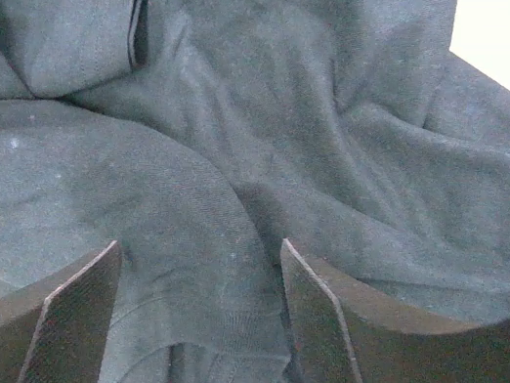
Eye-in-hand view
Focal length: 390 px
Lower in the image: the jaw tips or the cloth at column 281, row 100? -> the jaw tips
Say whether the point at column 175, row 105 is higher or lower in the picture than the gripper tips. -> higher
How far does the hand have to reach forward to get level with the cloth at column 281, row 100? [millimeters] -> 60 millimeters
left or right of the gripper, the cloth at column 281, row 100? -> right
